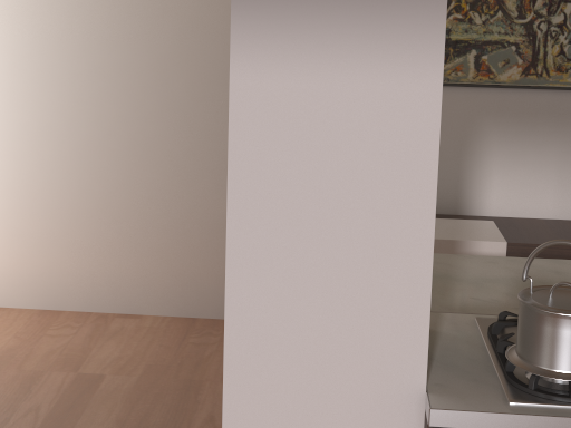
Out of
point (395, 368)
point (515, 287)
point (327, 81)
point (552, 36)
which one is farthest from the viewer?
point (552, 36)

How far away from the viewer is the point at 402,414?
6.54ft

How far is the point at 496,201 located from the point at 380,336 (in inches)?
120

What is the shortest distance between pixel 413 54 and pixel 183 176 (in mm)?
3183

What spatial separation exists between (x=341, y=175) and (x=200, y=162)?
306cm

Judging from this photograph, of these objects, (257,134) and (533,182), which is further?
(533,182)

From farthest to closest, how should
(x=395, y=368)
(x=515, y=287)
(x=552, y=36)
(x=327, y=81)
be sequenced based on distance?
(x=552, y=36), (x=515, y=287), (x=395, y=368), (x=327, y=81)

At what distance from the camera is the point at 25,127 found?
4.91m

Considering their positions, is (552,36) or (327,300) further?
(552,36)

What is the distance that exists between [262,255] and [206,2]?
3.02m

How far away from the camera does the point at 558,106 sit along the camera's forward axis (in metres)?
4.74

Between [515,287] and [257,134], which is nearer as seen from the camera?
[257,134]

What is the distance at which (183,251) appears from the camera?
501 cm

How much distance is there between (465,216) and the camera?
4.82 metres

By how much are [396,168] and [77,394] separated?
8.58ft

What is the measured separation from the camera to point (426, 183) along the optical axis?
1884 millimetres

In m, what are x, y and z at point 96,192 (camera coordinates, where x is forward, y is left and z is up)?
(4.97, 0.95, 0.11)

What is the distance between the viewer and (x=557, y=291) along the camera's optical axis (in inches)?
81.3

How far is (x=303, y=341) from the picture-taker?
1970 millimetres

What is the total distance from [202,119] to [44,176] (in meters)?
0.86

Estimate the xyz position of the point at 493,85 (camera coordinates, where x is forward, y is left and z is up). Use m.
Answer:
(4.71, -0.99, 0.61)

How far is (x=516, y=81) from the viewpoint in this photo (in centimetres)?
471

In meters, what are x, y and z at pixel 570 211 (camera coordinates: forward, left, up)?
(4.85, -1.38, 0.02)
